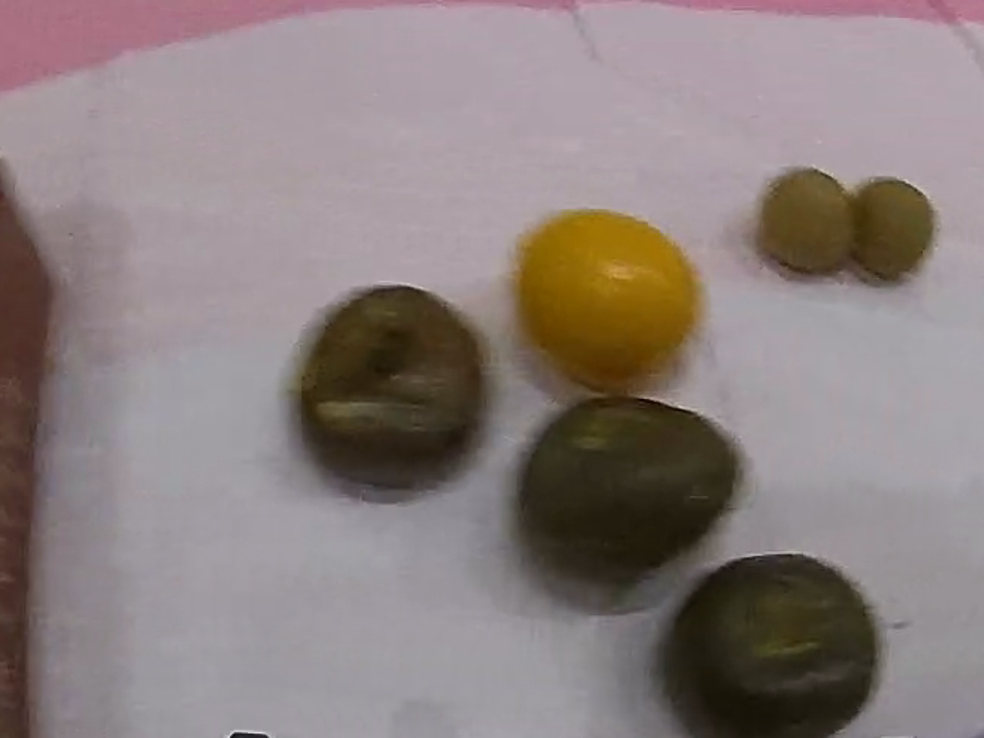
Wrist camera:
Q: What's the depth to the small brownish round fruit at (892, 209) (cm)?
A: It's 20.9cm away.
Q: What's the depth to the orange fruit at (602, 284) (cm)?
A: It's 17.7cm away.
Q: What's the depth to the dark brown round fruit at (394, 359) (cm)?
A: It's 17.5cm away.
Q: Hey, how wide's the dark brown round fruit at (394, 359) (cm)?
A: I'd say 3.8cm.
